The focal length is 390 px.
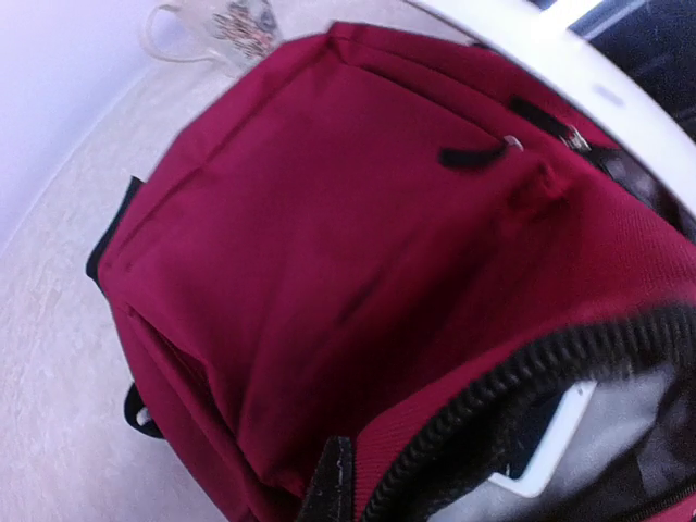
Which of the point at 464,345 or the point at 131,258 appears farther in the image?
the point at 131,258

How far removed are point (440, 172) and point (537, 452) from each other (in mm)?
161

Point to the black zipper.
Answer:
(511,381)

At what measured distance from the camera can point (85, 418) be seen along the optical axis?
0.271 metres

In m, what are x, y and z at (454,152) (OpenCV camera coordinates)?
(0.062, -0.064, 0.215)

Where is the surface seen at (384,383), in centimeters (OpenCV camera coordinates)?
(1.7, 5.9, 18.1)

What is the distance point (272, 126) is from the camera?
0.849 ft

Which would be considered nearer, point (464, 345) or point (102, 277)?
point (464, 345)

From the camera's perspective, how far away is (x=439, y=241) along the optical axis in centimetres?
19.5

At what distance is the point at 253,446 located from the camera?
166 millimetres

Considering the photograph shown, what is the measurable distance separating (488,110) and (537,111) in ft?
0.109

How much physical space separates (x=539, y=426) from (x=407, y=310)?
0.296ft

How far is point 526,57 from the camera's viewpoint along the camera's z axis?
0.214 ft

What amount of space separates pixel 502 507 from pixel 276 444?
0.116m

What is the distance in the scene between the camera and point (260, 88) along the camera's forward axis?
26.6cm

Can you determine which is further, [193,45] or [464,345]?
[193,45]

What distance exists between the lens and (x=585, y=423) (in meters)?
0.158

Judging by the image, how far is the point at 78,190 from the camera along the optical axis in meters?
0.381
